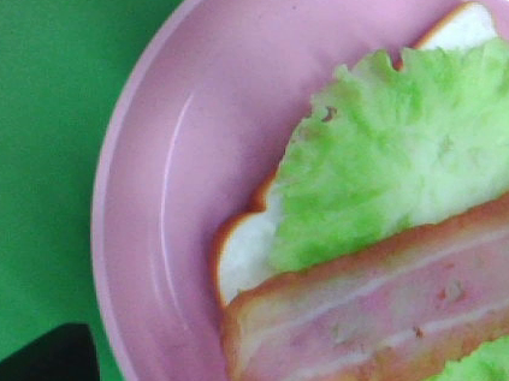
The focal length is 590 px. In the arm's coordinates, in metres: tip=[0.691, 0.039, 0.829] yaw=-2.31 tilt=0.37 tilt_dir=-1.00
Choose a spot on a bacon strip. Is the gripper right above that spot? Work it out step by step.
Bacon strip: pixel (355, 327)
Spot straight below the gripper: (310, 307)
Error right in the picture: about 0.014 m
Error up in the picture: about -0.006 m
Picture right, in the arm's axes = (cos(yaw), sin(yaw)) = (cos(-2.31), sin(-2.31)) = (-0.674, -0.739)
Picture up, in the arm's axes = (-sin(yaw), cos(yaw)) = (0.739, -0.674)
Move = error right * picture right + error up * picture up = 0.014 * (-0.674, -0.739) + (-0.006) * (0.739, -0.674) = (-0.014, -0.006) m
Target = tip + move = (0.691, 0.039) + (-0.014, -0.006) = (0.677, 0.033) m
Length of the move = sqrt((-0.014)^2 + (-0.006)^2) = 0.015 m
Lined up (within 0.02 m)? 0.015 < 0.02, so yes
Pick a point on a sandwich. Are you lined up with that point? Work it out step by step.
Sandwich: pixel (430, 240)
Spot straight below the gripper: (310, 307)
Error right in the picture: about 0.038 m
Error up in the picture: about 0.021 m
Picture right, in the arm's axes = (cos(yaw), sin(yaw)) = (cos(-2.31), sin(-2.31)) = (-0.674, -0.739)
Picture up, in the arm's axes = (-sin(yaw), cos(yaw)) = (0.739, -0.674)
Move = error right * picture right + error up * picture up = 0.038 * (-0.674, -0.739) + 0.021 * (0.739, -0.674) = (-0.010, -0.042) m
Target = tip + move = (0.691, 0.039) + (-0.010, -0.042) = (0.681, -0.003) m
Length of the move = sqrt((-0.010)^2 + (-0.042)^2) = 0.043 m
Lined up (within 0.02 m)? 0.043 >= 0.02, so no
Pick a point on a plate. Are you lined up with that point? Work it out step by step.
Plate: pixel (213, 100)
Spot straight below the gripper: (310, 307)
Error right in the picture: about -0.032 m
Error up in the picture: about 0.066 m
Picture right, in the arm's axes = (cos(yaw), sin(yaw)) = (cos(-2.31), sin(-2.31)) = (-0.674, -0.739)
Picture up, in the arm's axes = (-sin(yaw), cos(yaw)) = (0.739, -0.674)
Move = error right * picture right + error up * picture up = -0.032 * (-0.674, -0.739) + 0.066 * (0.739, -0.674) = (0.070, -0.021) m
Target = tip + move = (0.691, 0.039) + (0.070, -0.021) = (0.761, 0.018) m
Length of the move = sqrt(0.070^2 + (-0.021)^2) = 0.073 m
Lined up (within 0.02 m)? 0.073 >= 0.02, so no
